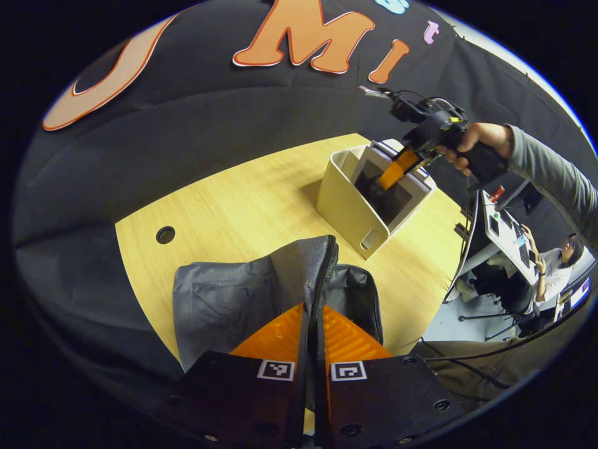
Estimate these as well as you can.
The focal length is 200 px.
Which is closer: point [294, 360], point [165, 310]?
Point [294, 360].
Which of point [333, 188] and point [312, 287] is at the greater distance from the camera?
Point [333, 188].
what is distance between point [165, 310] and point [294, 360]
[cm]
40.2 centimetres.
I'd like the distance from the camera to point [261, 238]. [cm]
47.7 centimetres.
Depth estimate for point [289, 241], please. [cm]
48.5 centimetres.
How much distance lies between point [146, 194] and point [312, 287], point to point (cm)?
55.6 centimetres.
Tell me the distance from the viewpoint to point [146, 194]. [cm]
43.8 centimetres.
